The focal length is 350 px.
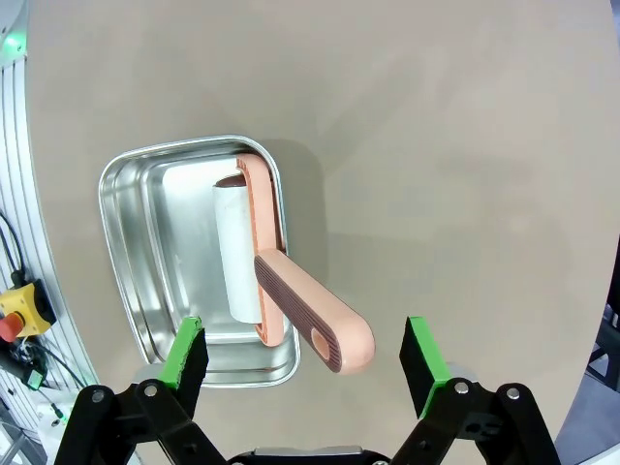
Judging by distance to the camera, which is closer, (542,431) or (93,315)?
(542,431)

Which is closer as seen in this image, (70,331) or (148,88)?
(148,88)

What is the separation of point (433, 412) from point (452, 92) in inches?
9.62

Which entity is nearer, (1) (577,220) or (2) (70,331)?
(1) (577,220)

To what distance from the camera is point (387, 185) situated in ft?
0.879

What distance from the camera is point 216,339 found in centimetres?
30.2

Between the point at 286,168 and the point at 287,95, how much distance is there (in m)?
0.056

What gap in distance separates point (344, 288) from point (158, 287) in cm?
15.9

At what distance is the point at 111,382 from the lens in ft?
1.071

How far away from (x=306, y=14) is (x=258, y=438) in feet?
1.372

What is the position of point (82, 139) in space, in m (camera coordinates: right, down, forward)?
(-0.201, -0.087, 0.253)

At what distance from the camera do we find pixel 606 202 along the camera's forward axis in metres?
0.269

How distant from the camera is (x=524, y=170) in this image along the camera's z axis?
262 mm

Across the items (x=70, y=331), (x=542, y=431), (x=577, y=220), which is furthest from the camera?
(x=70, y=331)

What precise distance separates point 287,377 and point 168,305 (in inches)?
4.83

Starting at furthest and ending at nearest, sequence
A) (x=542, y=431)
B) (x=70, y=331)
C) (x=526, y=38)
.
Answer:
(x=70, y=331), (x=526, y=38), (x=542, y=431)

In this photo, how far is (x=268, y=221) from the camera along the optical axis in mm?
216

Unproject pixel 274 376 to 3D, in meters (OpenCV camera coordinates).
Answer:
(-0.028, 0.105, 0.252)

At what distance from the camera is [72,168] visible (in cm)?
26.0

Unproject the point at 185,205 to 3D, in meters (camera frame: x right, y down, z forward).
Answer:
(-0.102, -0.027, 0.271)

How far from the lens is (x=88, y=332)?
0.308m

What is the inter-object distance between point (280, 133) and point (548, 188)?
24.4 centimetres

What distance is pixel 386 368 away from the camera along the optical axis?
318 mm
